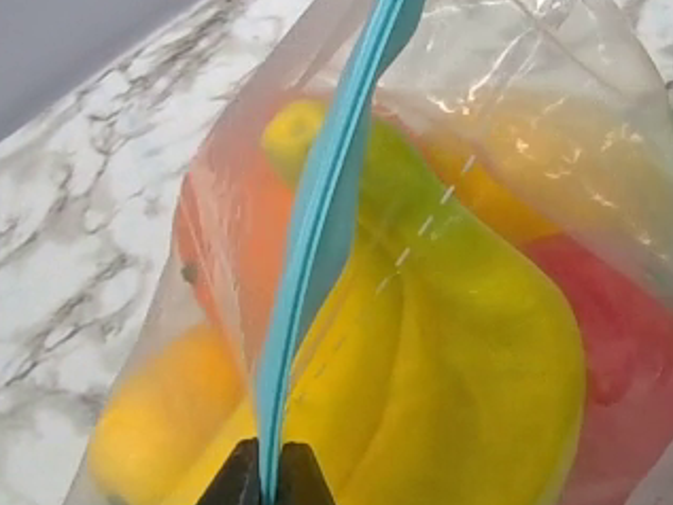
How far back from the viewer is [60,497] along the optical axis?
50.6cm

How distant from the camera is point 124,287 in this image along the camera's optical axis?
0.547m

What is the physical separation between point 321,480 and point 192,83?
0.502 m

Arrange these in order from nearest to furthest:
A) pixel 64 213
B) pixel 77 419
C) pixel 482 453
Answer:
1. pixel 482 453
2. pixel 77 419
3. pixel 64 213

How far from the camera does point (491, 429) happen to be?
0.155 metres

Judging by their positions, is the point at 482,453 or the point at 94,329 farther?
the point at 94,329

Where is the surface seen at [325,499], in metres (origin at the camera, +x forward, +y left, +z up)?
(0.108, 0.001, -0.033)

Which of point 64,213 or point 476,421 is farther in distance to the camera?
point 64,213

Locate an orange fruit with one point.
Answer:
[234,236]

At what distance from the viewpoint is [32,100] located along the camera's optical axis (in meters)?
0.666

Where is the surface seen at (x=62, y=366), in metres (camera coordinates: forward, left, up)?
(0.547, 0.184, -0.076)

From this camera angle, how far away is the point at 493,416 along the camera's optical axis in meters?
0.155

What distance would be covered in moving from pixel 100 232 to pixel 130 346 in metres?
0.096

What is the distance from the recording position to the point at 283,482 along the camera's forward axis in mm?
116

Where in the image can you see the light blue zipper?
(340, 151)

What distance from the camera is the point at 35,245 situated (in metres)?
0.608

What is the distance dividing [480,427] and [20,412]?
1.544ft

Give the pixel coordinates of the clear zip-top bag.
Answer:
(521,236)

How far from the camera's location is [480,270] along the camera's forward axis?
0.161 m

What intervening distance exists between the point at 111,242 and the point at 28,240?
8.6 cm
